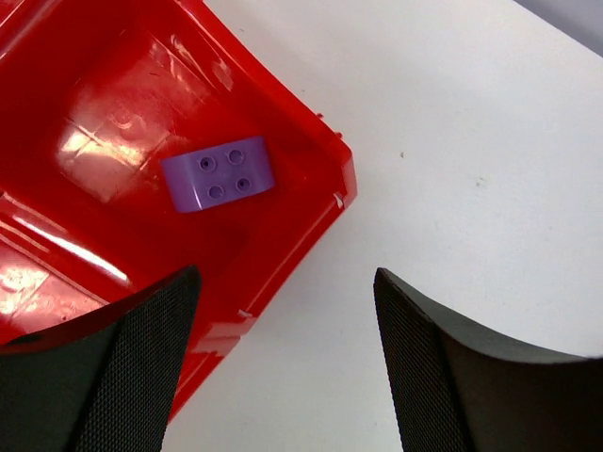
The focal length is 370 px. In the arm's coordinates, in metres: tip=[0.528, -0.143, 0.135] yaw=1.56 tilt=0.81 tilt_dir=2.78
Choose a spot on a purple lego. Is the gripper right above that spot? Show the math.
Purple lego: at (208, 178)
Going straight down, the gripper lands at: (238, 233)
Offset right in the image ≈ -0.022 m
Offset up in the image ≈ 0.038 m
Image right, in the arm's axes = (cos(yaw), sin(yaw)) = (cos(1.56), sin(1.56)) = (0.011, 1.000)
Image up, in the arm's axes = (-sin(yaw), cos(yaw)) = (-1.000, 0.011)
Move = offset right × image right + offset up × image up = -0.022 × (0.011, 1.000) + 0.038 × (-1.000, 0.011) = (-0.038, -0.022) m
Goal = tip + move = (0.528, -0.143) + (-0.038, -0.022) = (0.490, -0.165) m
Length of the move = √((-0.038)² + (-0.022)²) = 0.044 m
Lined up (within 0.02 m)? 0.044 ≥ 0.02, so no
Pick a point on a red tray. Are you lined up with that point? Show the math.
Red tray: at (116, 87)
Going straight down, the gripper lands at: (238, 233)
Offset right in the image ≈ -0.071 m
Offset up in the image ≈ 0.090 m
Image right, in the arm's axes = (cos(yaw), sin(yaw)) = (cos(1.56), sin(1.56)) = (0.011, 1.000)
Image up, in the arm's axes = (-sin(yaw), cos(yaw)) = (-1.000, 0.011)
Move = offset right × image right + offset up × image up = -0.071 × (0.011, 1.000) + 0.090 × (-1.000, 0.011) = (-0.091, -0.070) m
Goal = tip + move = (0.528, -0.143) + (-0.091, -0.070) = (0.437, -0.213) m
Length of the move = √((-0.091)² + (-0.070)²) = 0.115 m
Lined up (within 0.02 m)? 0.115 ≥ 0.02, so no
